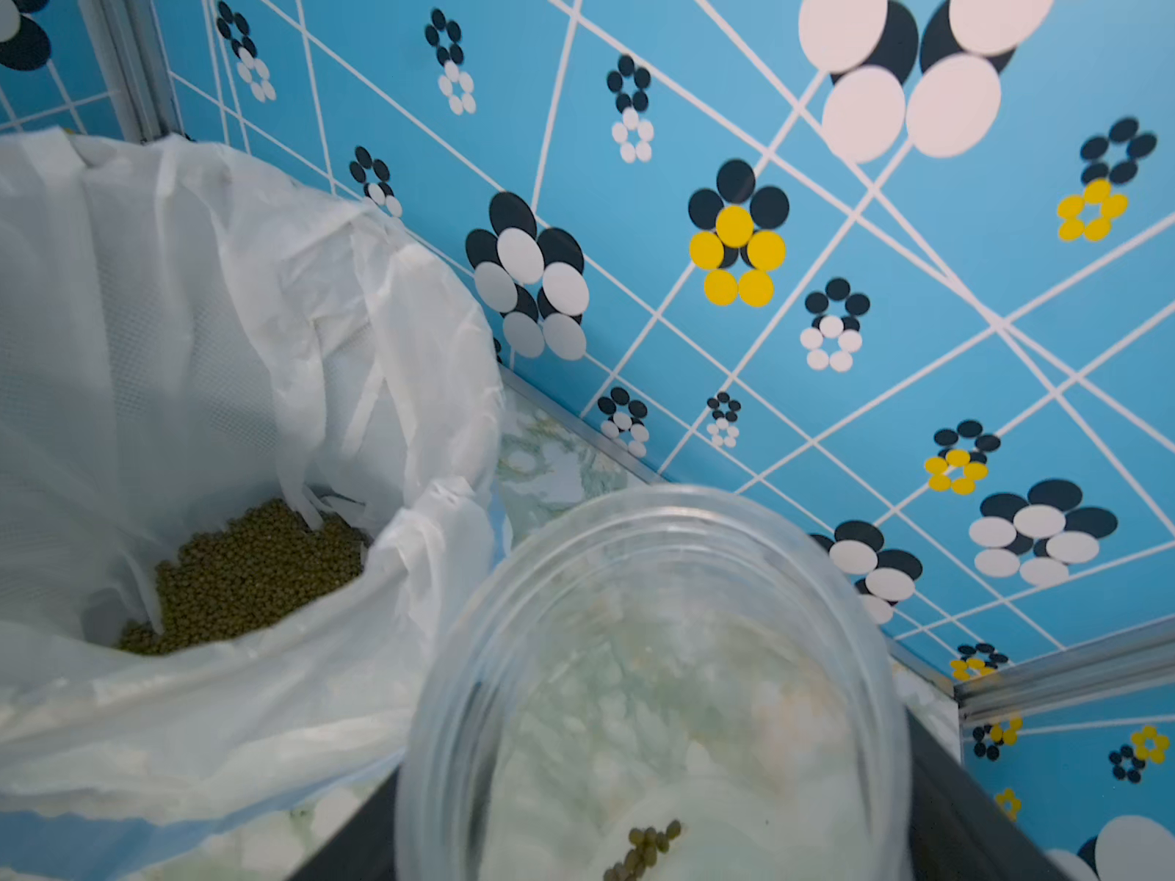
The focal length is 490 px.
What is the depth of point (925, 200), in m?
0.367
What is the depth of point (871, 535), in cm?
58.1
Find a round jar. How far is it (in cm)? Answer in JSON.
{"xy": [661, 648], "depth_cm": 10.9}
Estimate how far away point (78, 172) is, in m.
0.212
